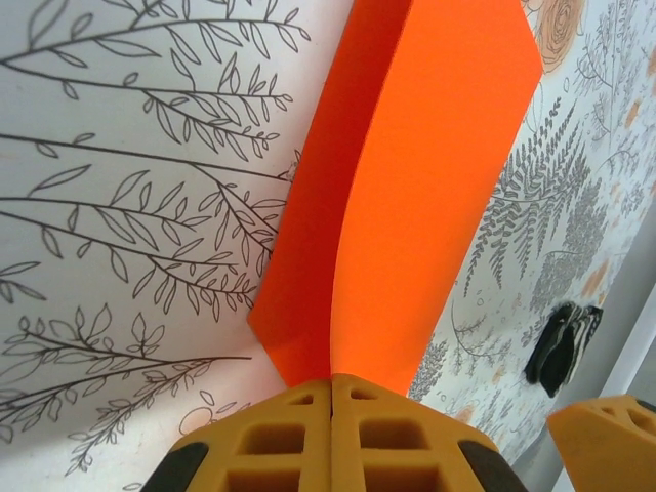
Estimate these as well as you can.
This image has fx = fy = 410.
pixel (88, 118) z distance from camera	61 millimeters
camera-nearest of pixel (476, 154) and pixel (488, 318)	pixel (476, 154)
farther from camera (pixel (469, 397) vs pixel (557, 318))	pixel (557, 318)
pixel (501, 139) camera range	149 millimeters
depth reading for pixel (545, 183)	210 millimeters
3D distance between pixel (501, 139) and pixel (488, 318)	113 millimeters
